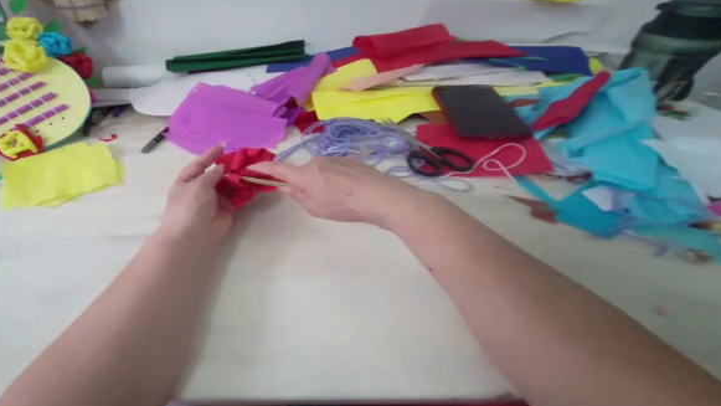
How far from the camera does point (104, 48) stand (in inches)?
23.78

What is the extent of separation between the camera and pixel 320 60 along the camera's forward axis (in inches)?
22.66

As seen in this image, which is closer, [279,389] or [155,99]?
[279,389]

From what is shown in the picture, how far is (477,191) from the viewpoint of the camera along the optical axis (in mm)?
463

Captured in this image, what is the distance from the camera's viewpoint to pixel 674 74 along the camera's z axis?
0.591 metres

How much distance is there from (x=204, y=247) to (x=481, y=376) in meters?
0.216

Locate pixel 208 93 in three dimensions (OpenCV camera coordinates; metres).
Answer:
(-0.211, -0.210, 0.509)

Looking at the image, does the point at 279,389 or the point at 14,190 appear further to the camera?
the point at 14,190

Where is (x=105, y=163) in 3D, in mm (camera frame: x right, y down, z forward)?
(-323, -66, 433)

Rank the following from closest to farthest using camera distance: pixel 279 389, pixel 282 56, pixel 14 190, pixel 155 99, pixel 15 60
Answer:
pixel 279 389, pixel 14 190, pixel 15 60, pixel 155 99, pixel 282 56

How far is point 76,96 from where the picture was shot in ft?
1.514

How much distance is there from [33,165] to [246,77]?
0.383 metres

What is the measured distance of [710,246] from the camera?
422 millimetres

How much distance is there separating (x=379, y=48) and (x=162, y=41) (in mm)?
400

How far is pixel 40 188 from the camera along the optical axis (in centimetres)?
37.0

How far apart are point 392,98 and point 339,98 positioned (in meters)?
0.076

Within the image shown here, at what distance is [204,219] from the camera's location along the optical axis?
31.3cm

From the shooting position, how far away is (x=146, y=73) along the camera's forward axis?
60.1cm

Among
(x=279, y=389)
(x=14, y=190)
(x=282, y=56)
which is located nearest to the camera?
(x=279, y=389)

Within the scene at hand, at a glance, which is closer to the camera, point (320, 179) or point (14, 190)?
point (320, 179)

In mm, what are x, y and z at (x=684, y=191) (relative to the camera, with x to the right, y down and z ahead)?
(272, -19, 448)

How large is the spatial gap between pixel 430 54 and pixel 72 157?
57.5 centimetres

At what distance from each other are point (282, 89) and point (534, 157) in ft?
1.078
